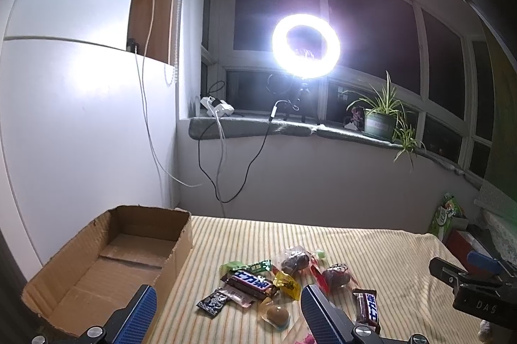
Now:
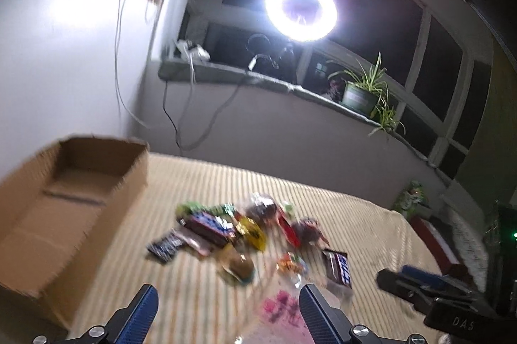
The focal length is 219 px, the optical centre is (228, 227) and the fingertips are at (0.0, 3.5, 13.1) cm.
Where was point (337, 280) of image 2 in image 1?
[365, 319]
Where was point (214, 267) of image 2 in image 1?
[254, 318]
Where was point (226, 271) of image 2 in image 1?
[264, 320]
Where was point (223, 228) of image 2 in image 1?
[261, 284]
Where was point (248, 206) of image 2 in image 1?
[283, 260]
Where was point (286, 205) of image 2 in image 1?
[319, 252]
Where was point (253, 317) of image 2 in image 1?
out of view
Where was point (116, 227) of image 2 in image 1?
[170, 288]
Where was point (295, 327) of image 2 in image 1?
out of view
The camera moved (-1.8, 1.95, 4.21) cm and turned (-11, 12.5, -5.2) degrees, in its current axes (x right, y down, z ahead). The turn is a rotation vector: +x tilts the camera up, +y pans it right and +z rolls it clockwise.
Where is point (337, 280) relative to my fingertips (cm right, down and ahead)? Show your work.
Same point in image 1: (365, 319)
Lens distortion: too large to triangulate
Estimated depth ≈ 23.1 cm
Right of the camera ≈ 12.9 cm
Down from the camera ≈ 6.3 cm
From the fingertips = (right, down, depth) − fingertips = (12.9, 6.3, 23.1) − (0.0, 3.5, 13.1) = (12.9, 2.8, 10.0) cm
Is that point where the fingertips would close? no
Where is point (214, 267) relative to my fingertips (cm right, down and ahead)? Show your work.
Same point in image 1: (254, 318)
Lens distortion: too large to triangulate
Estimated depth ≈ 22.9 cm
Right of the camera = (x − centre x) × depth / focal length = (214 − 228) × 22.9 / 219 = -1.5 cm
Down from the camera = (y − centre y) × depth / focal length = (267 − 227) × 22.9 / 219 = 4.2 cm
From the fingertips = (right, down, depth) − fingertips = (-1.5, 4.2, 22.9) − (0.0, 3.5, 13.1) = (-1.5, 0.7, 9.8) cm
Is that point where the fingertips would close? no
